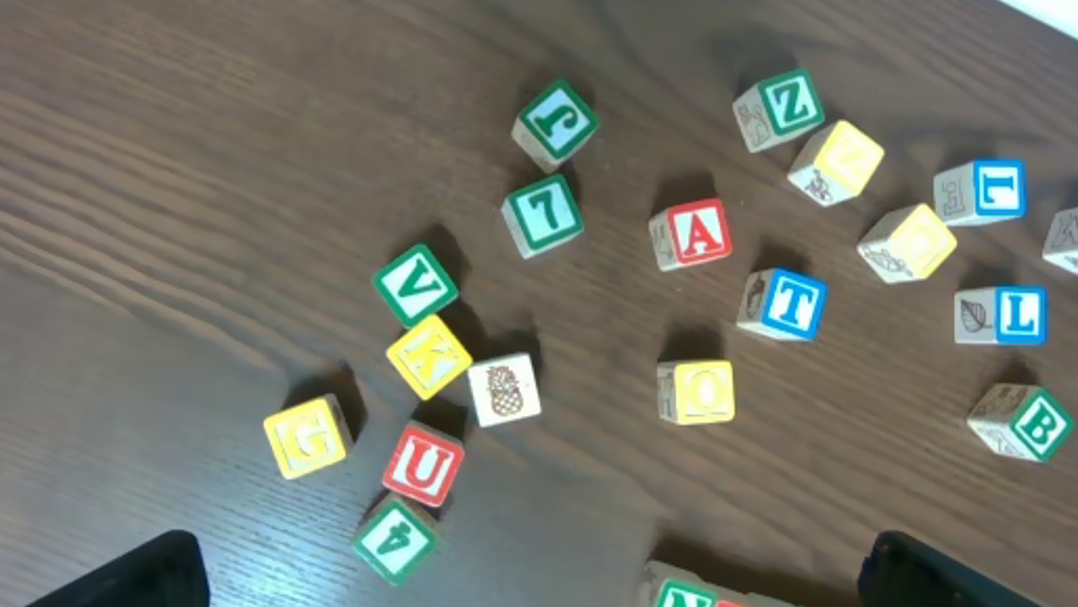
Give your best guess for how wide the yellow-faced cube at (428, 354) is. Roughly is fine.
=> 1 inch
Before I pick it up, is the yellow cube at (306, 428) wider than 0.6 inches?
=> Yes.
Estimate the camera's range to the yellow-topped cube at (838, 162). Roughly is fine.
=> The depth is 14 inches.
